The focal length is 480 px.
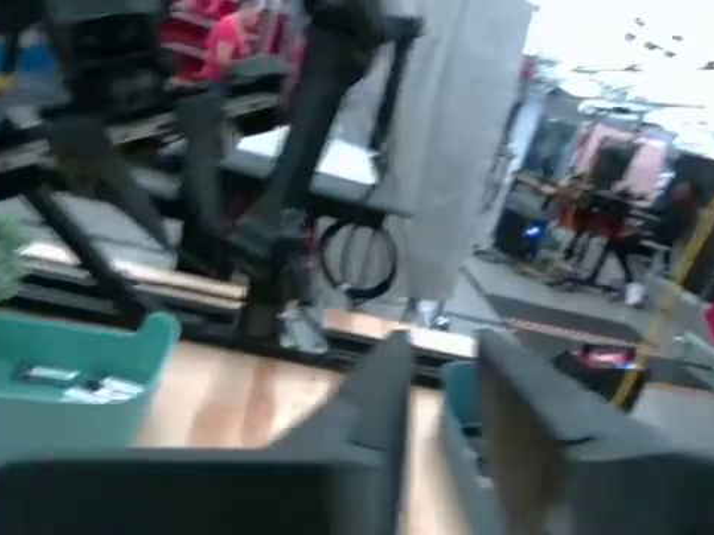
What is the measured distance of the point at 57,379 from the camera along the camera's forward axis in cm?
43.6

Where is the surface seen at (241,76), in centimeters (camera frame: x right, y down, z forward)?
(-7.1, -11.9, 30.6)

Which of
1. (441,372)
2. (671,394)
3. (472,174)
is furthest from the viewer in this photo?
(671,394)

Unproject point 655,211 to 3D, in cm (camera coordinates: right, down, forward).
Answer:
(252.5, -47.3, 388.2)

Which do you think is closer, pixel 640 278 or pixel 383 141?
pixel 383 141

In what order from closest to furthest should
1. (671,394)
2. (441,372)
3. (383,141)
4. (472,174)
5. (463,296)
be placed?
(441,372), (383,141), (472,174), (671,394), (463,296)

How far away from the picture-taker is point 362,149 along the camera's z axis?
125.1 centimetres

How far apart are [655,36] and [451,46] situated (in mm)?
3094

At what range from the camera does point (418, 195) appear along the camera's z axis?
2.175 m

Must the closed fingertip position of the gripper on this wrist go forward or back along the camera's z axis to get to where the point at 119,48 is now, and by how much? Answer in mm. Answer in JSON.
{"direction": "forward", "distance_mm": 161}

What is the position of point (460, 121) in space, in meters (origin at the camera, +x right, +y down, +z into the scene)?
(0.448, -0.631, 2.049)

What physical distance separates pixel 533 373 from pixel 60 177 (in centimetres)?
30.5

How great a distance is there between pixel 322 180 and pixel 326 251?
548mm

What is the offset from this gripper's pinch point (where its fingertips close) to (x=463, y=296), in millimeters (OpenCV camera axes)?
(758, 191, 3344)

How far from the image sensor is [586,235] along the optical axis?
4.153 m

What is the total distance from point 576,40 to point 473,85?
2.781 metres

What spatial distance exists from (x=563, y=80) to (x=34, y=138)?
4661 mm

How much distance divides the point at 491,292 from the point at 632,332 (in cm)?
119.3

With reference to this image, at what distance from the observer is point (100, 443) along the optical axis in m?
0.359

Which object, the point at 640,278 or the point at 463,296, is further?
the point at 640,278

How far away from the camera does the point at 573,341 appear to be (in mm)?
3238

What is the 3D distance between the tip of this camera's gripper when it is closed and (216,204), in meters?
0.209

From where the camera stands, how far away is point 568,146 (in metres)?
4.225

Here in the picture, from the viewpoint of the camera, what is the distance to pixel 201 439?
44.3 cm

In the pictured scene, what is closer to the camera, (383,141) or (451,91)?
(383,141)

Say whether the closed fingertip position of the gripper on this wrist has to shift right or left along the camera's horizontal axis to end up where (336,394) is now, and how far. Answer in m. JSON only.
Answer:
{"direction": "left", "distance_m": 0.022}

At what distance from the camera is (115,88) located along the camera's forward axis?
27.9 cm
